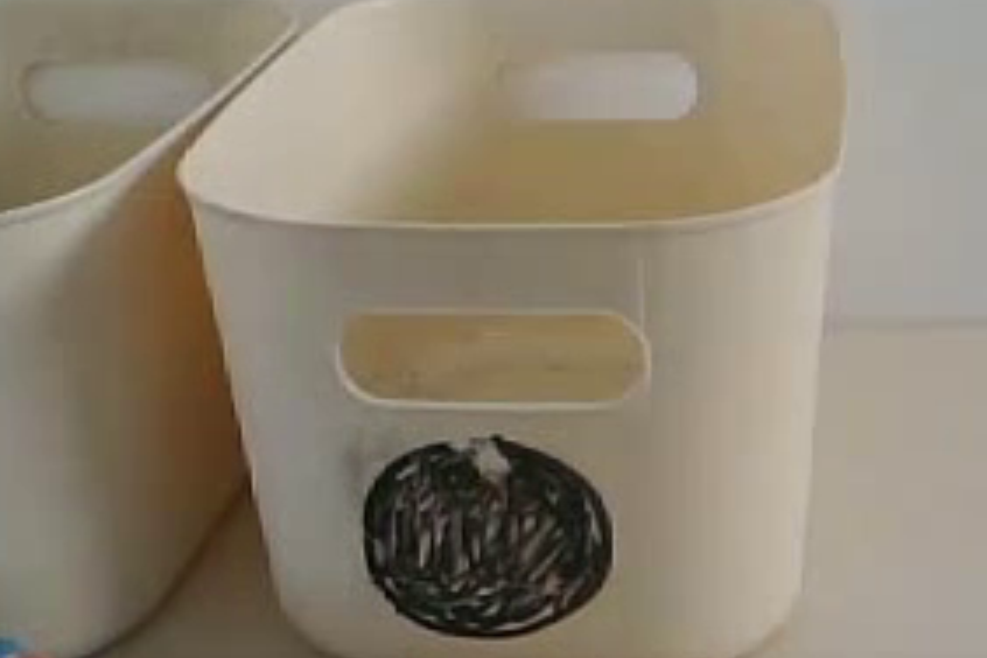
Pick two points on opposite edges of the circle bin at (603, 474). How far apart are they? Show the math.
True size: about 15.6 cm
Edge pixels: (222, 329), (820, 329)
Size in the image = 820 - 222 = 598 px
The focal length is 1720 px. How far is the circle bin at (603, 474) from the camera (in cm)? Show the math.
Depth = focal length * true size / size in the image = 1720 * 15.6 / 598 = 44.9 cm
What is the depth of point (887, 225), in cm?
67.7
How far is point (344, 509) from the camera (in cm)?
46.4
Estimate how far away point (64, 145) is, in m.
0.664
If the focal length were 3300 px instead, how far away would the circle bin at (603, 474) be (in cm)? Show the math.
Depth = focal length * true size / size in the image = 3300 * 15.6 / 598 = 86.1 cm
